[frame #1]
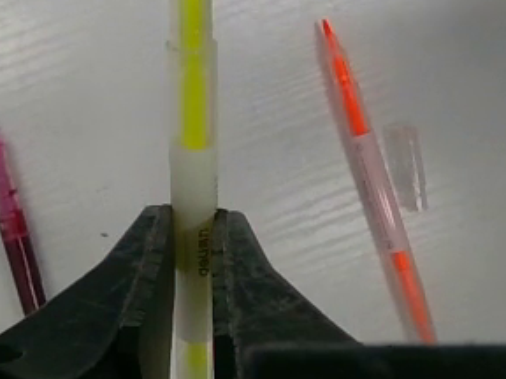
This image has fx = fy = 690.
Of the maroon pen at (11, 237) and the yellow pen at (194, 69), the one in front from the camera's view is the yellow pen.
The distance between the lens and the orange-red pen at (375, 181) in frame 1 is 11 inches.
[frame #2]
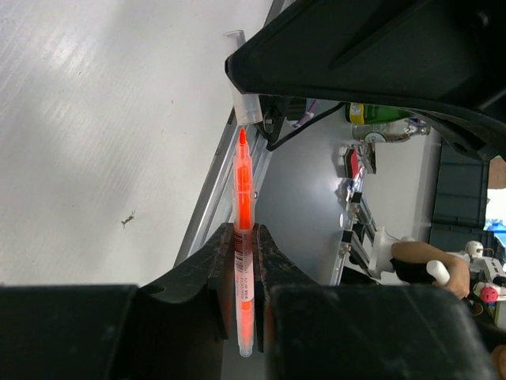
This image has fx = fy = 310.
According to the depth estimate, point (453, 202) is 88 inches from the camera.
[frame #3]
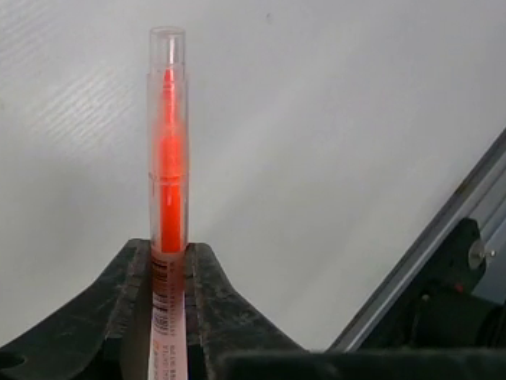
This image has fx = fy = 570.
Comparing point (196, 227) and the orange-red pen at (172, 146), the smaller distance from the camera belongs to the orange-red pen at (172, 146).
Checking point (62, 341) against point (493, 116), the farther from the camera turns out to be point (493, 116).
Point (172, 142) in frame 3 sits 5 inches from the camera.
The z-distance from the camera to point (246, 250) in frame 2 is 5 inches.
